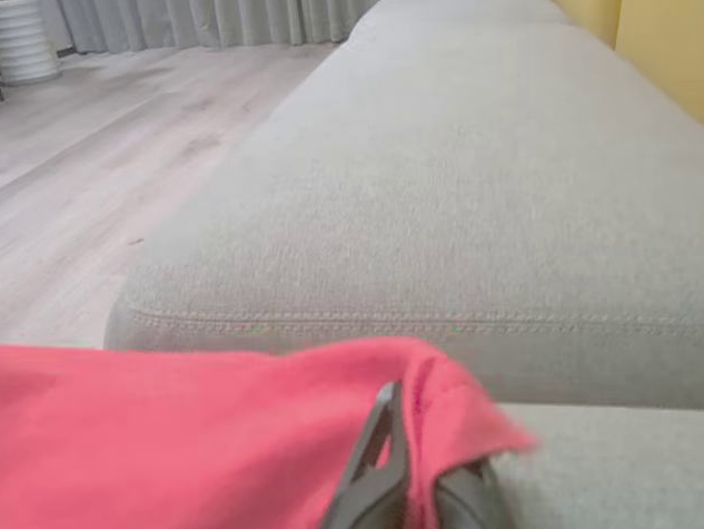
[request] Using depth, how far is the spot at (226, 294) from the spot at (515, 392) in mm?
[reply] 200 mm.
[request] Using depth, how far is the spot at (632, 43) from the sofa at pixel (535, 187) in mm?
[reply] 802 mm.
[request] Using depth, how far is the spot at (600, 25) from the spot at (156, 46) in mm?
[reply] 3071 mm.
